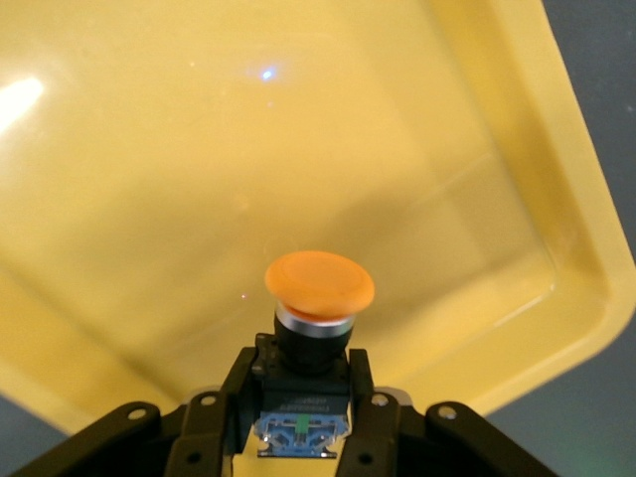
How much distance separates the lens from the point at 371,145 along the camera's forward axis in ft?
0.554

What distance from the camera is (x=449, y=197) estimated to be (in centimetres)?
18.3

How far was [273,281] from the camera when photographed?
130 millimetres

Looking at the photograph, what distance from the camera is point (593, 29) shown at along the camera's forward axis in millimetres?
160

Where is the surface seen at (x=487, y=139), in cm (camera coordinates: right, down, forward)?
(7.5, -4.5, 17.3)

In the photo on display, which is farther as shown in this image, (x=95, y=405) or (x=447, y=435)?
(x=95, y=405)

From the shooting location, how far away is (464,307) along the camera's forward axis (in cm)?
21.2

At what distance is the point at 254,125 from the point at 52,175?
87 millimetres

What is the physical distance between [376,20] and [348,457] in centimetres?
14.9

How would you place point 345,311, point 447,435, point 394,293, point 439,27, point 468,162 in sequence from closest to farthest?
point 447,435
point 345,311
point 439,27
point 468,162
point 394,293

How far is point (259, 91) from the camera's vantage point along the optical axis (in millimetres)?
155

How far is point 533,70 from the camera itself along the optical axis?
141 mm

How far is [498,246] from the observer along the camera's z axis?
0.650ft

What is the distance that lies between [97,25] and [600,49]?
203mm

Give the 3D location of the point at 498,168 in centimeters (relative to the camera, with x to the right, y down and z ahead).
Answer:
(8.3, -3.4, 18.0)

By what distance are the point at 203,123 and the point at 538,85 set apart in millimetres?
131

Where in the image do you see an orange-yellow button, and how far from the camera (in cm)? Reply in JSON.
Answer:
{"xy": [318, 283], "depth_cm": 12.8}

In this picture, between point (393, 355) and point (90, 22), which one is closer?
point (90, 22)
